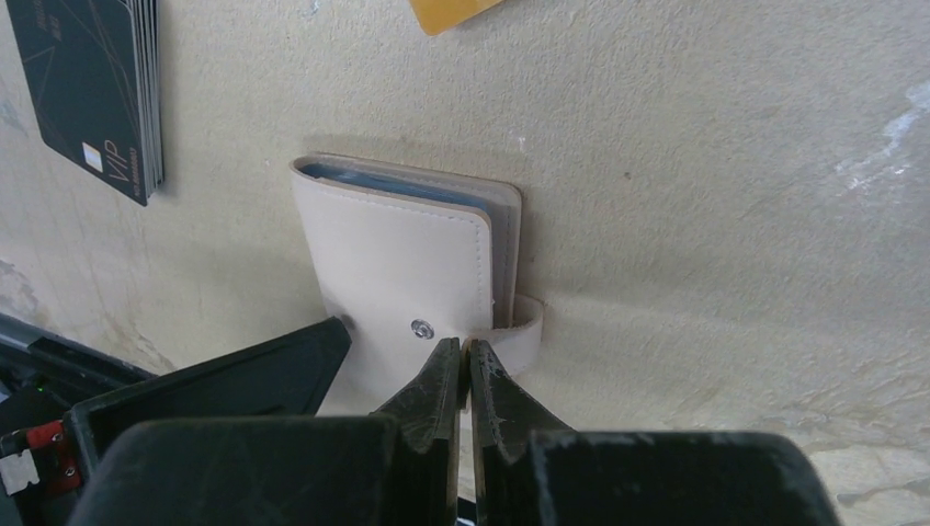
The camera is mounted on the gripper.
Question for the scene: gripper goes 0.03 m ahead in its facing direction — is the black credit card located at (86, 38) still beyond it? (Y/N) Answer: Y.
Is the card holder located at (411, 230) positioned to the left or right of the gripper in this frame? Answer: left
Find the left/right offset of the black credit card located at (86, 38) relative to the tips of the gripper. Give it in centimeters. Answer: left 13.0
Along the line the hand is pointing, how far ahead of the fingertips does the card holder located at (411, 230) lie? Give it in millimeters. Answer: 25
